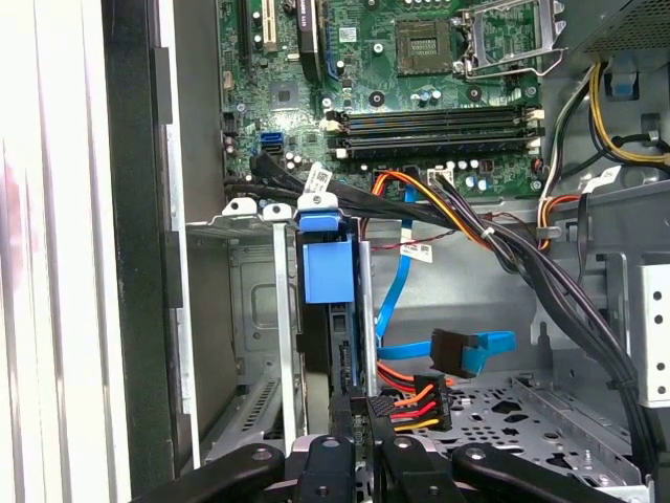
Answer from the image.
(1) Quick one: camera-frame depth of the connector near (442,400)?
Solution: 19.3 cm.
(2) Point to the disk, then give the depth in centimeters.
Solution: (319,267), 18.1 cm
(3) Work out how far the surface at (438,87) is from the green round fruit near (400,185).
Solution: I can't see the green round fruit here.
